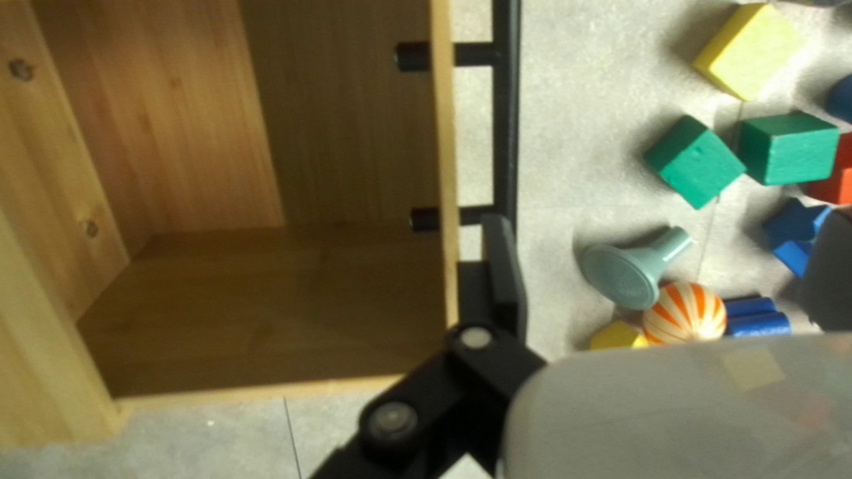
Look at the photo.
Would the striped ball be on the left or right hand side of a person facing the camera head-on? Format: JSON

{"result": "left"}

For someone standing in front of the camera and facing it, is the striped ball to their right or left? Format: JSON

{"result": "left"}

